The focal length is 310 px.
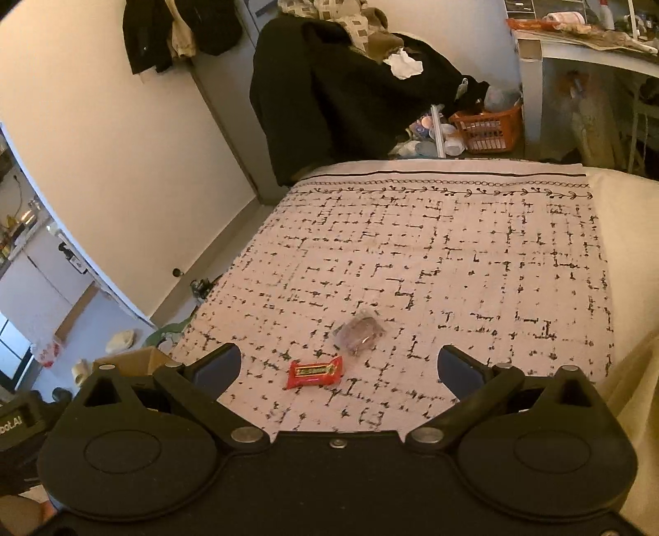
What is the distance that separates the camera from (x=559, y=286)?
0.887 feet

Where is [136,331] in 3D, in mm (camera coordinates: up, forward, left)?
(-303, 1295, 1019)

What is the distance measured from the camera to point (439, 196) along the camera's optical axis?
0.454 m

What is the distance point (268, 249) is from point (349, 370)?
28.3 centimetres

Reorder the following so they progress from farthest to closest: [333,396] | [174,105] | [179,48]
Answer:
[174,105], [179,48], [333,396]

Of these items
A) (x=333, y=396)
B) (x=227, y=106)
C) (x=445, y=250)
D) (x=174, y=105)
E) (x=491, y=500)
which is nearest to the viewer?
(x=491, y=500)

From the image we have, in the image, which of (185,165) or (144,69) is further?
(185,165)

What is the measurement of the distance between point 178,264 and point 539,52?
151.8cm

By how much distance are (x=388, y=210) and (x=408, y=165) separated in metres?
0.134

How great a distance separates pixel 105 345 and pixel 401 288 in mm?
1707

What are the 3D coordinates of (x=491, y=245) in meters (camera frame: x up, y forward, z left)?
(0.033, 0.356, -0.196)

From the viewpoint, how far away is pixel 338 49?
0.502 meters

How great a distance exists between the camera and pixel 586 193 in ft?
1.091

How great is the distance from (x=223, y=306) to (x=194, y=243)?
3.540 ft

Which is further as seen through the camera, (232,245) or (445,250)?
(232,245)

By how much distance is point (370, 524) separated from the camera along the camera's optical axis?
0.035m

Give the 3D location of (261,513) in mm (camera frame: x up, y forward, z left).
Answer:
(-38, 36, 12)

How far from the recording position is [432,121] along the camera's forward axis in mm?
627

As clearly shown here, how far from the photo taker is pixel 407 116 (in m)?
0.624

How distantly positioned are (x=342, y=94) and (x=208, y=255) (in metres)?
1.163

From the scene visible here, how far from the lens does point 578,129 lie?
1.787 ft

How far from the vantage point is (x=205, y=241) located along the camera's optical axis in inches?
57.10

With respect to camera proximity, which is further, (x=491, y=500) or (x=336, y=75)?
(x=336, y=75)
